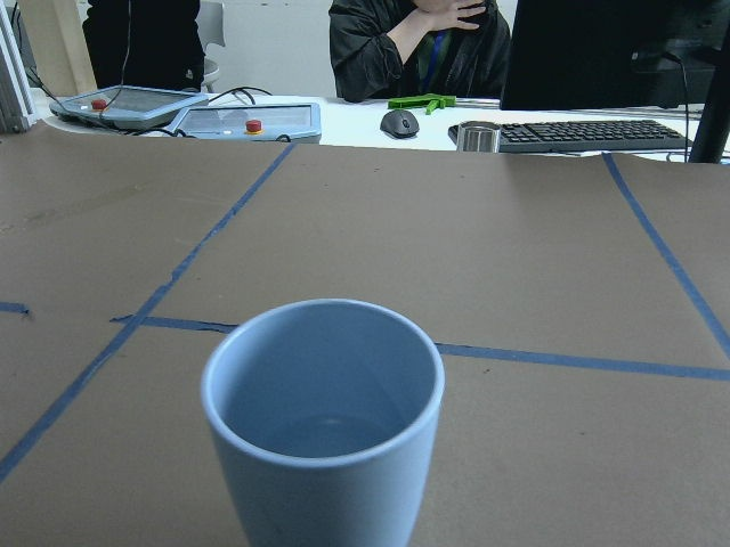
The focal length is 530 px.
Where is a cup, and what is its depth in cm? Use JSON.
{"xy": [323, 390], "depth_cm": 21.6}
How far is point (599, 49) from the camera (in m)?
0.691
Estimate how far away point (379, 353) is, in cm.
20.5
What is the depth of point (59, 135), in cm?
74.0
